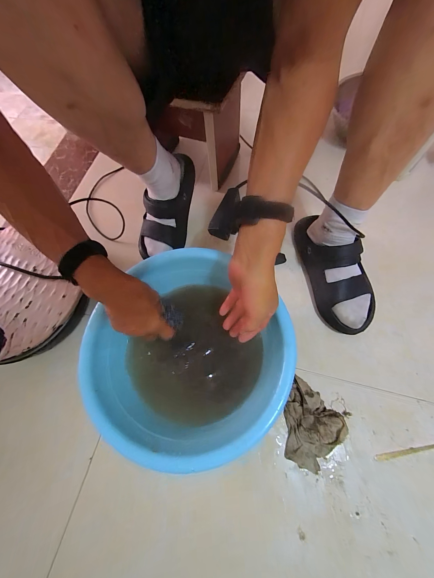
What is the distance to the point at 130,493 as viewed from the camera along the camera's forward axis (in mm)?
378

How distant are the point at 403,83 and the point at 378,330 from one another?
427 mm

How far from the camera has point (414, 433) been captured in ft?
1.317

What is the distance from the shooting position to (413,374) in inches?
17.45

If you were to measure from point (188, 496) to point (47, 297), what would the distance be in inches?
16.94

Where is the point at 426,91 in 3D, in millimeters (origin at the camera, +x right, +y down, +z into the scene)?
(229, -216, 240)

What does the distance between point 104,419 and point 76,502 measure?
211 mm

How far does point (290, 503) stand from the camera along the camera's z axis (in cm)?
37.2

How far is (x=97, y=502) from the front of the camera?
1.230 ft

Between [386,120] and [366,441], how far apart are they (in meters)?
0.508

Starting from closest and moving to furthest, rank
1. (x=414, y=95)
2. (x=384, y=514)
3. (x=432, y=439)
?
(x=414, y=95) → (x=384, y=514) → (x=432, y=439)

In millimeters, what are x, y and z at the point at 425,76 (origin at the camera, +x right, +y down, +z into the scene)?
(218, -223, 230)

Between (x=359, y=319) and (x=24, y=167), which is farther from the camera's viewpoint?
(x=359, y=319)

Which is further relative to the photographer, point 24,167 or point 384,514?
point 384,514

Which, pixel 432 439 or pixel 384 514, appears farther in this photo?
pixel 432 439

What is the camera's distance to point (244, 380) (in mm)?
424

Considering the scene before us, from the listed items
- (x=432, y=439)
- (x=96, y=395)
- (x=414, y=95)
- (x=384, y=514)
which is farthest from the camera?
(x=432, y=439)

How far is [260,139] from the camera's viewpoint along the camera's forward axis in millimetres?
278

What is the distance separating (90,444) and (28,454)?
11.3cm

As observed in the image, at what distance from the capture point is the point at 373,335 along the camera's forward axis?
47.9 centimetres

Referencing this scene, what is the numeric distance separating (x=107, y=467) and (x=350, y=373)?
1.604 ft

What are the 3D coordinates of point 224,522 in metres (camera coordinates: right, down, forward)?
(0.013, 0.381, 0.359)

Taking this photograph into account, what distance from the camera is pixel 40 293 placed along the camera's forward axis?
0.412 metres
